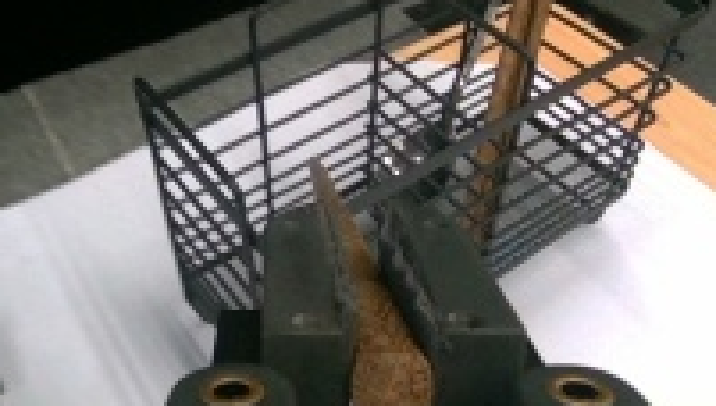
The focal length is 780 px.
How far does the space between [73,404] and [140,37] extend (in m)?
1.084

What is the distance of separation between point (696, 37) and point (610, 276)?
4.612 feet

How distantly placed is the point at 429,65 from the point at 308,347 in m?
0.422

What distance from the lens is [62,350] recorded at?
33.5 centimetres

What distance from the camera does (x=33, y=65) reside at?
1216mm

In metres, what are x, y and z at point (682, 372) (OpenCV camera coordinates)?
(0.139, 0.073, 0.346)

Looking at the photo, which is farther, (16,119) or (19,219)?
(16,119)

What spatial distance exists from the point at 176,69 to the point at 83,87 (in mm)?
169

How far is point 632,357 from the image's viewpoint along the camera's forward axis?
1.146 feet

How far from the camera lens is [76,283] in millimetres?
361

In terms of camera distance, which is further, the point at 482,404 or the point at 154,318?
the point at 154,318

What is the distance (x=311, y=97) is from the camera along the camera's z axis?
45.3 centimetres

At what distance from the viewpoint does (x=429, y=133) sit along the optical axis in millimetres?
355

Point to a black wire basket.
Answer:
[425, 133]

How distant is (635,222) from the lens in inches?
15.89

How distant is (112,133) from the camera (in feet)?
4.080

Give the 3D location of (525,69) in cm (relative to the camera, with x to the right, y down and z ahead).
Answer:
(6.7, -5.4, 32.5)

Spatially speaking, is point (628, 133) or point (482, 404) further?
point (628, 133)
